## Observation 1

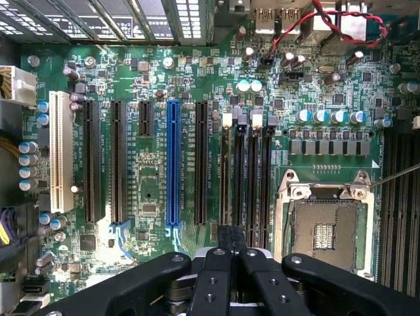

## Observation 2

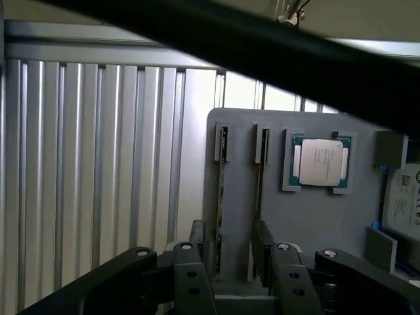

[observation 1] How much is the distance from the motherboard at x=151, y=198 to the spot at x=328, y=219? The segment joining the motherboard at x=151, y=198 and the spot at x=328, y=219 has a length of 137mm.
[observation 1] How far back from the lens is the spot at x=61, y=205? The spot at x=61, y=205 is at a depth of 183mm.
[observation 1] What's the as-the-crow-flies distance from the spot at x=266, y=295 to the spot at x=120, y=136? The direct distance between the spot at x=266, y=295 and the spot at x=120, y=136 works out to 151mm.
